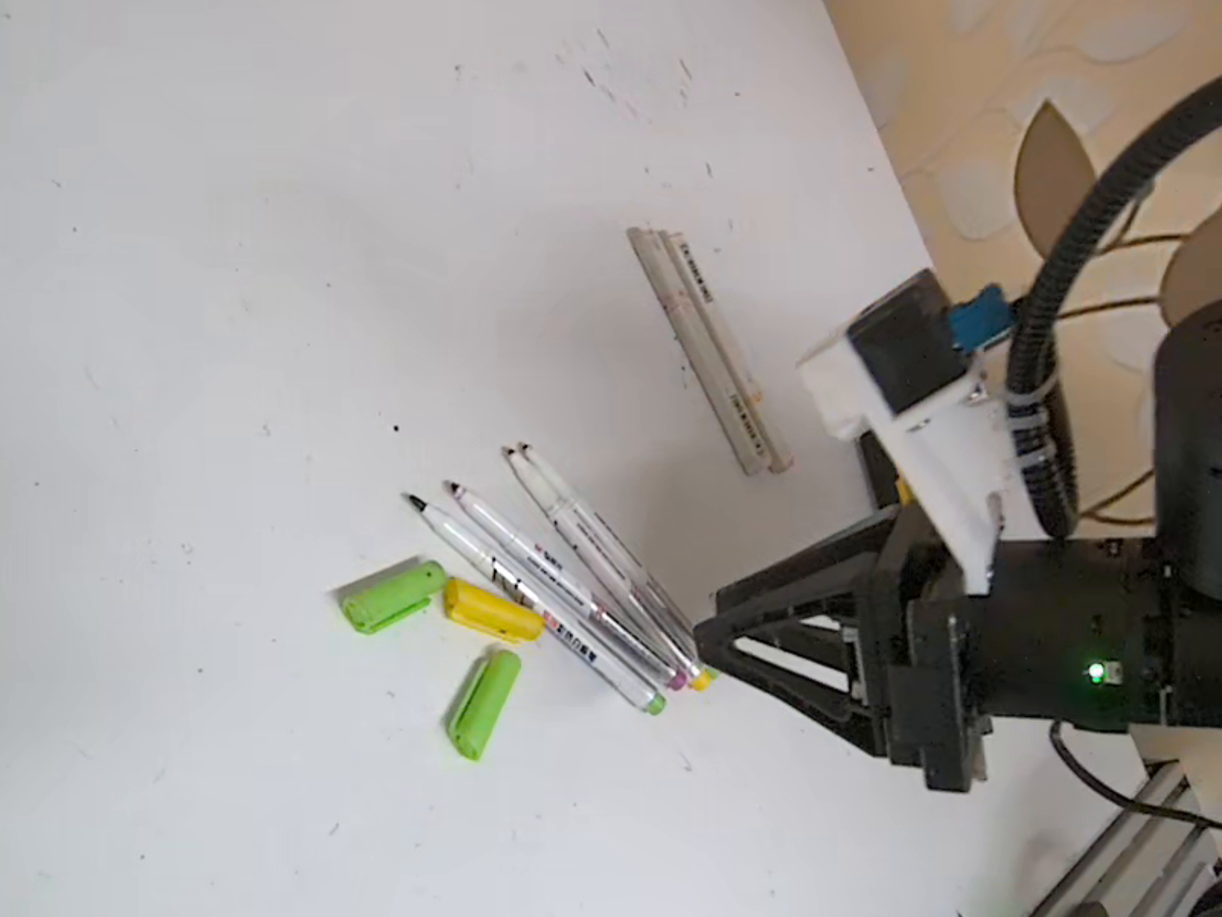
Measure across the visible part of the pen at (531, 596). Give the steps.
Physical size: about 13.6 cm
Edges: (417, 497), (662, 709)
Size in the image = sqrt((662 - 417)^2 + (709 - 497)^2) = 324 px
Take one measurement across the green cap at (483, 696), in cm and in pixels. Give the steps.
Physical size: about 4.1 cm
Edges: (459, 751), (505, 650)
Size in the image = sqrt((505 - 459)^2 + (751 - 650)^2) = 111 px
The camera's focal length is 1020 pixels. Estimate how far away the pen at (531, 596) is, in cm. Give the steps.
Depth = focal length * physical size / size in the image = 1020 * 13.6 / 324 = 42.8 cm
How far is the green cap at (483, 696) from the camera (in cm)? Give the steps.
Depth = focal length * physical size / size in the image = 1020 * 4.1 / 111 = 37.7 cm
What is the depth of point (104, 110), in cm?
36.0
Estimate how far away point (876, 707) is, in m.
0.351
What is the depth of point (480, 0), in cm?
51.7
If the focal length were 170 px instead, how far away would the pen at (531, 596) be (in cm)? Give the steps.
Depth = focal length * physical size / size in the image = 170 * 13.6 / 324 = 7.1 cm
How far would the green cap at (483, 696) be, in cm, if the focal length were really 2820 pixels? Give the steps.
Depth = focal length * physical size / size in the image = 2820 * 4.1 / 111 = 104.2 cm
